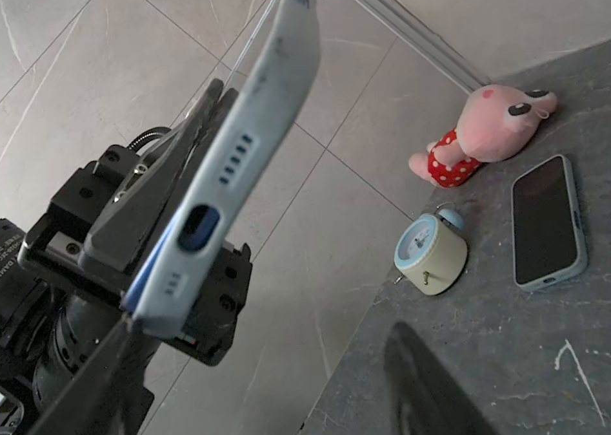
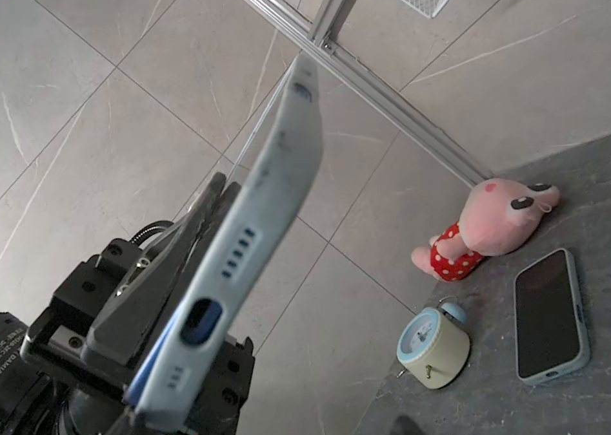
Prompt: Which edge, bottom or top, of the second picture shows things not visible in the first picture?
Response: top

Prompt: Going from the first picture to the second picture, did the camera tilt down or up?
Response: up

